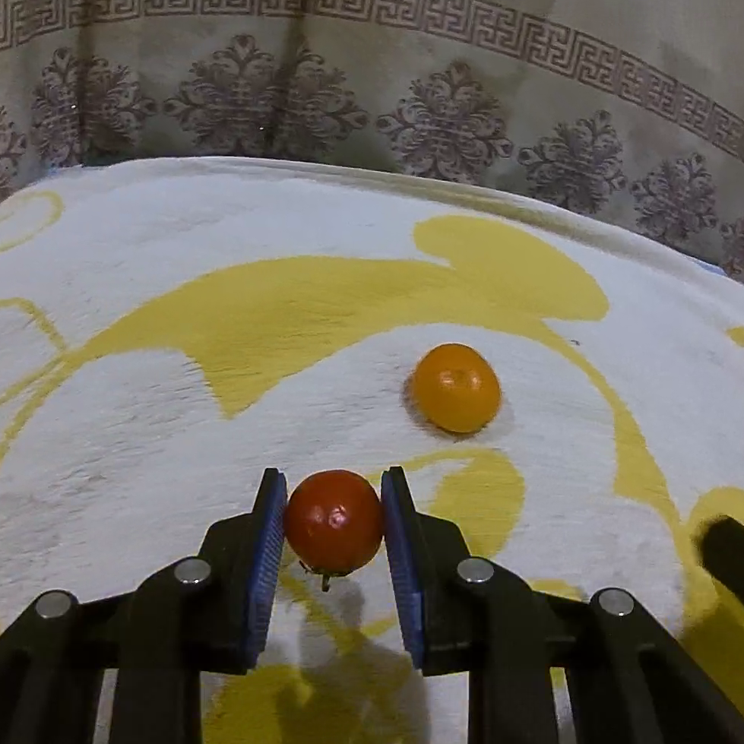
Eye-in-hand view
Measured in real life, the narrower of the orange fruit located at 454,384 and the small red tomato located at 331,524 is the small red tomato.
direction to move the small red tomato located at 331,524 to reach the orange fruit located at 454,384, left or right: right
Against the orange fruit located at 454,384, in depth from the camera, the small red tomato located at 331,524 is closer.
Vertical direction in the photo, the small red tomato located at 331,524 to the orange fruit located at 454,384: up.
